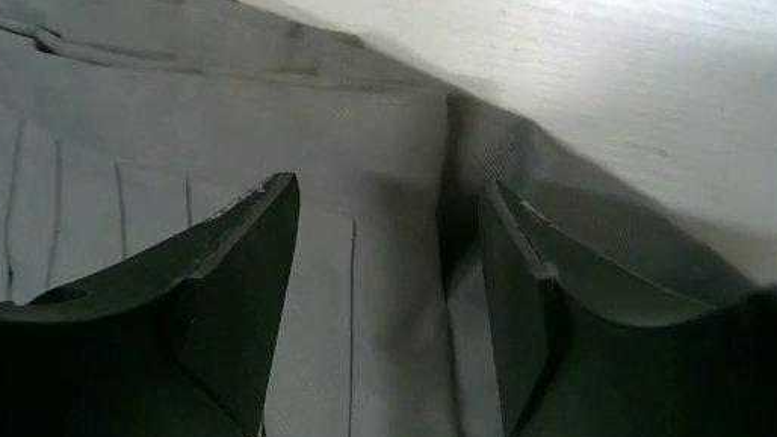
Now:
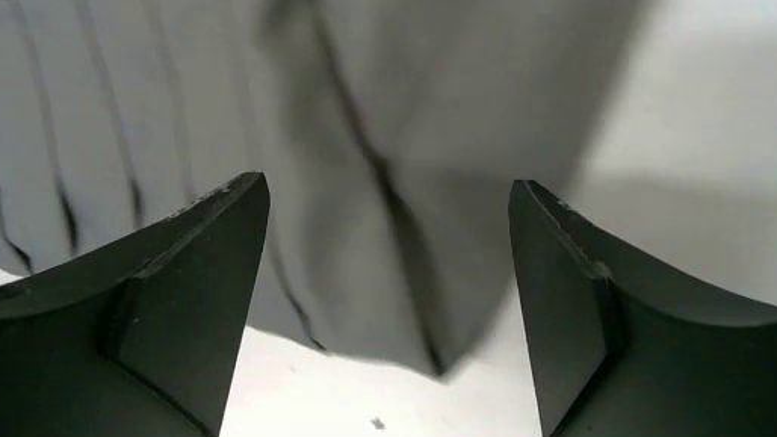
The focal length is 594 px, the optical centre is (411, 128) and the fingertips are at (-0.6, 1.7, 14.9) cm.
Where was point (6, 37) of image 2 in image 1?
[100, 189]
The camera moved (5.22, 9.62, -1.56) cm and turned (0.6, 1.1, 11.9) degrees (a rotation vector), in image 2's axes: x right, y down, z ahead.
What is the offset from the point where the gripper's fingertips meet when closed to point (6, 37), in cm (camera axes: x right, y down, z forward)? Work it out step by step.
Same point in image 1: (100, 189)
Lens distortion: small
Corrected for the turn = (100, 189) rotated by (-0.6, -1.1, -11.9) degrees = (105, 261)
Shift in y = 261 − 37 = 224 px
Pixels from centre = 261 − 128 = 133 px
Depth = (focal length × move down − pixels from centre × move ahead) / shift = (594 × 9.62 − 133 × (-1.56)) / 224 = (5714.28 − (-207.48)) / 224 = 5921.76 / 224 = 26.4 cm
Right of the camera ≈ -18.3 cm
Down from the camera ≈ -4.1 cm
Offset = (right, down, depth) − fingertips = (-18.3, -4.1, 26.4) − (-0.6, 1.7, 14.9) = (-17.7, -5.8, 11.5) cm
Between the fingers? no
